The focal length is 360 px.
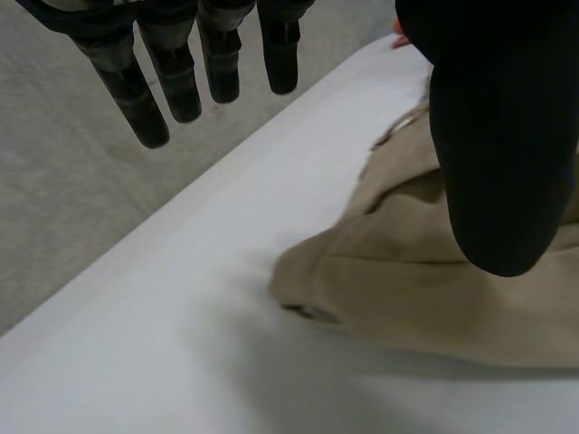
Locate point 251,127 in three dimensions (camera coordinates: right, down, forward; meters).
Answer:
(-0.075, -0.183, 0.697)

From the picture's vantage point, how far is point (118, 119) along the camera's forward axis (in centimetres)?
55.3

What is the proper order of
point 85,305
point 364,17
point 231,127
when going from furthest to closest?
point 364,17
point 231,127
point 85,305

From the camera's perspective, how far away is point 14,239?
48.2cm

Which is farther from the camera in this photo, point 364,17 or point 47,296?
point 364,17

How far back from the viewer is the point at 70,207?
519 mm

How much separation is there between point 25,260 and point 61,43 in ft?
1.021

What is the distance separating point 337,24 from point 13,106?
669 mm

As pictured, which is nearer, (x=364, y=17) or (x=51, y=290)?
(x=51, y=290)

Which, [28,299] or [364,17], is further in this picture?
[364,17]

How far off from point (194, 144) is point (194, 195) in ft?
0.388

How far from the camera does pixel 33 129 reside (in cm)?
48.8

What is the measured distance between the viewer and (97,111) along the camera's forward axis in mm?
534

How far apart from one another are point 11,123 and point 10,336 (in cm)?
28.6

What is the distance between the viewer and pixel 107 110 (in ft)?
1.778

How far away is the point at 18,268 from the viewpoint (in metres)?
0.486

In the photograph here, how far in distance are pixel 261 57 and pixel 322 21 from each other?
203 mm

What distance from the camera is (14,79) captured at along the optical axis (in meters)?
0.472

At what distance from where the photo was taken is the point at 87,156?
0.530 m

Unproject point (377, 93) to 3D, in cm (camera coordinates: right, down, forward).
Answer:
(12.3, -17.9, 50.0)

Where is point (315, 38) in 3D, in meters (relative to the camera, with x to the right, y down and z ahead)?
(0.055, -0.403, 0.784)

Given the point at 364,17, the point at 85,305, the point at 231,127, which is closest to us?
the point at 85,305

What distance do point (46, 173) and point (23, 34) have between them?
18.5 cm
